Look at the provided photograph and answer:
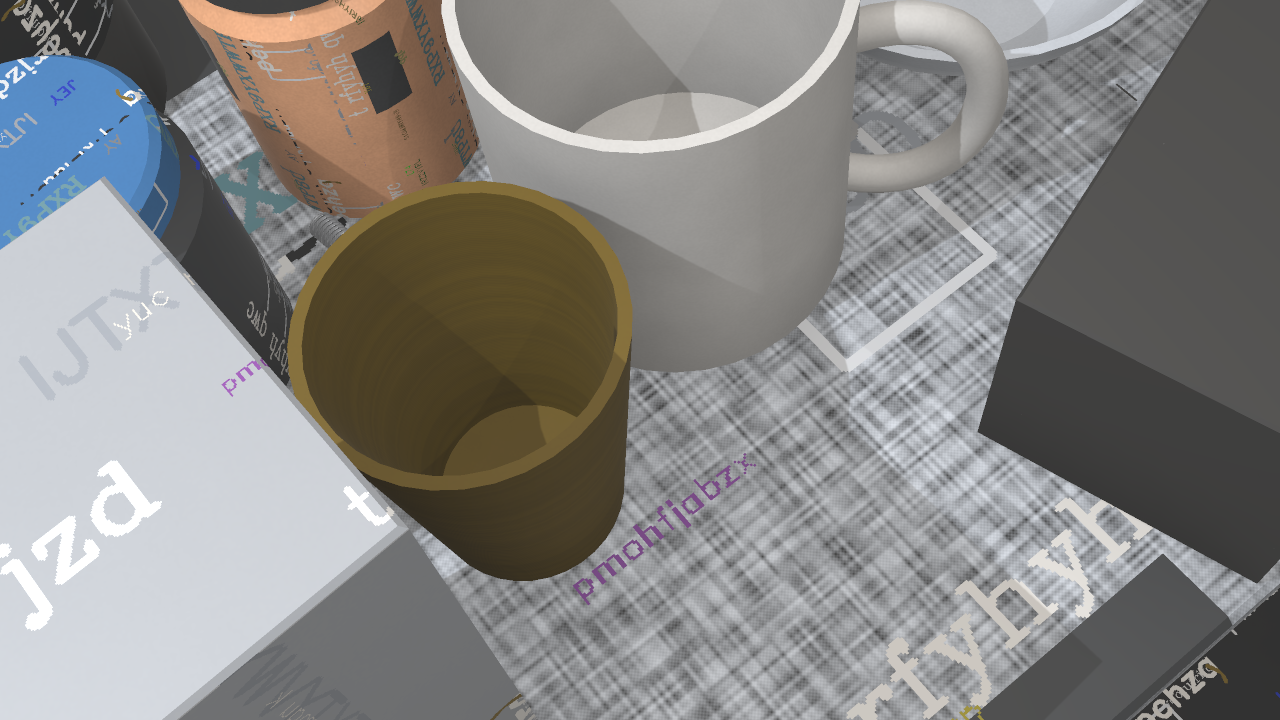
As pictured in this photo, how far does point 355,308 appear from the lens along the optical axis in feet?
1.03

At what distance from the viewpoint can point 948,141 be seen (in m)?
0.36

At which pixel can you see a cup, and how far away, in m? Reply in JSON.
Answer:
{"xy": [476, 370], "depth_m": 0.361}

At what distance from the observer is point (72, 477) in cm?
17.5

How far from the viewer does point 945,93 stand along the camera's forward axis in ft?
1.36

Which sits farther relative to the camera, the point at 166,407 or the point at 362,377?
the point at 362,377

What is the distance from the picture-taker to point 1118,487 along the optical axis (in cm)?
34.6

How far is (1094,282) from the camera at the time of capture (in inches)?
11.99

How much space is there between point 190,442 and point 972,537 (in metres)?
0.23

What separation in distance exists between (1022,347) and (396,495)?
140 mm

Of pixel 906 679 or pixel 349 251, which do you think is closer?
pixel 349 251

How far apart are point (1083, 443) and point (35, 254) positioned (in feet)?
0.78

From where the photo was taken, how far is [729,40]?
39.4 cm

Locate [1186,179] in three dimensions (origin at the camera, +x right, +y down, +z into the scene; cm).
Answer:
(11.9, -3.9, 31.4)

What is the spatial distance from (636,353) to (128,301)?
20.2 centimetres

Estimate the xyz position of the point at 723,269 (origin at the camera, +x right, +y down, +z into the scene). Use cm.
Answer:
(2.0, -2.1, 33.9)

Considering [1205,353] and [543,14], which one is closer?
[1205,353]

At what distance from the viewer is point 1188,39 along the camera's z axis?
330 mm
